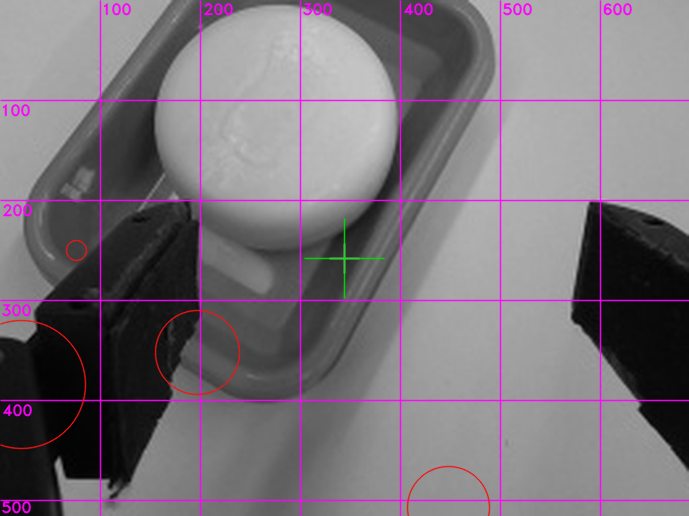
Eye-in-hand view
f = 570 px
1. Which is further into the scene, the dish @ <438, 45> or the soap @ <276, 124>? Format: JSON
{"value": "dish"}
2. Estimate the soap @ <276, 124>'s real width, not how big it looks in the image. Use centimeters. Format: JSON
{"value_cm": 6.5}
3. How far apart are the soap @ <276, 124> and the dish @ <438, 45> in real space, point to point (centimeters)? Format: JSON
{"value_cm": 6.7}
